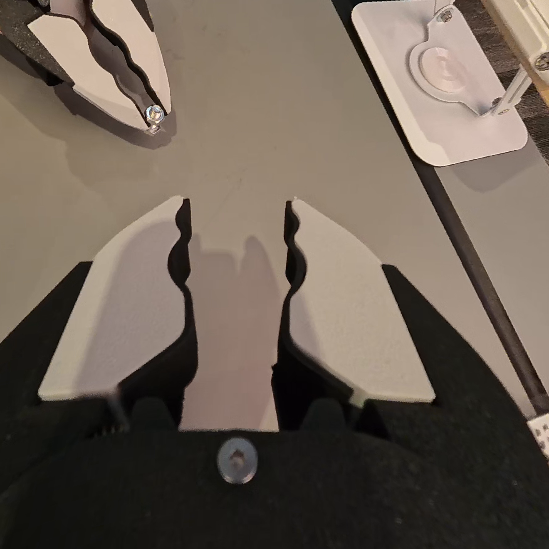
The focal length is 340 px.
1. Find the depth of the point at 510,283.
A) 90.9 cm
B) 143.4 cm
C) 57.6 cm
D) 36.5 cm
D) 36.5 cm
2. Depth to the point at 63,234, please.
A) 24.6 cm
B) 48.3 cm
A) 24.6 cm
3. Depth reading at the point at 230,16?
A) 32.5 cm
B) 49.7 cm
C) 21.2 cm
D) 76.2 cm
A) 32.5 cm
